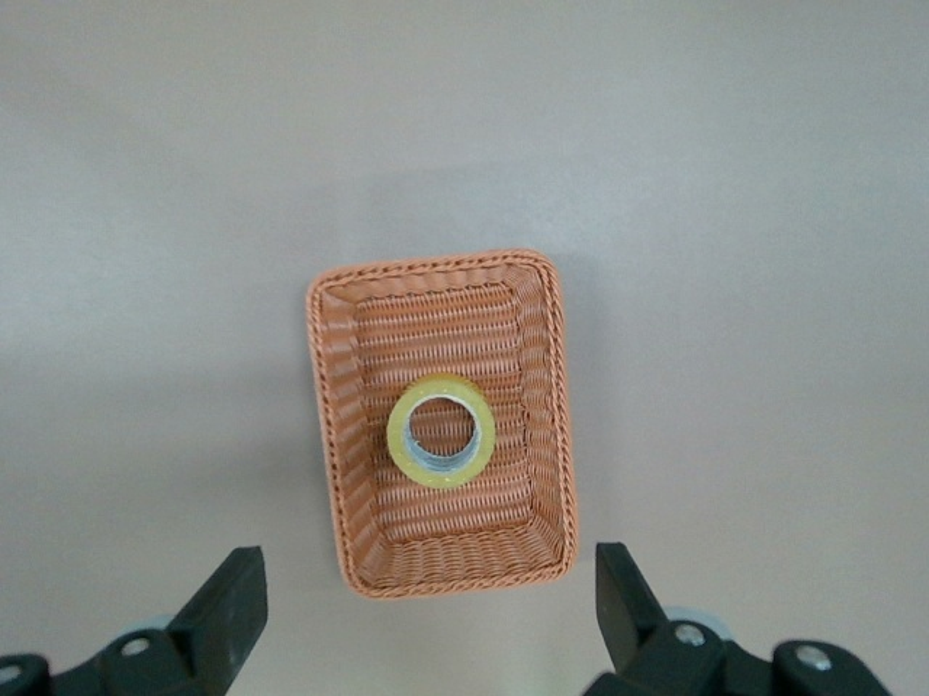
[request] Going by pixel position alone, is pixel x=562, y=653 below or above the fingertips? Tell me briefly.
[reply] In the image, pixel x=562, y=653 is below the fingertips.
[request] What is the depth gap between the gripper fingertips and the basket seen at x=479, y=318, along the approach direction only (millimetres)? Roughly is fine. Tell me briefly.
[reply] About 445 millimetres.
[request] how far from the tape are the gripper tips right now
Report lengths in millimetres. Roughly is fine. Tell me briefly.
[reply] Around 416 millimetres, I'd say.
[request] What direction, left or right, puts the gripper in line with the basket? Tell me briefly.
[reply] Right.
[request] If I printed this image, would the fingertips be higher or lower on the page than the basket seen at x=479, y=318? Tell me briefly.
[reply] The fingertips are lower in the image.
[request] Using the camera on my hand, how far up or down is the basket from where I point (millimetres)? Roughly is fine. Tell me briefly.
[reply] Around 43 millimetres up, I think.
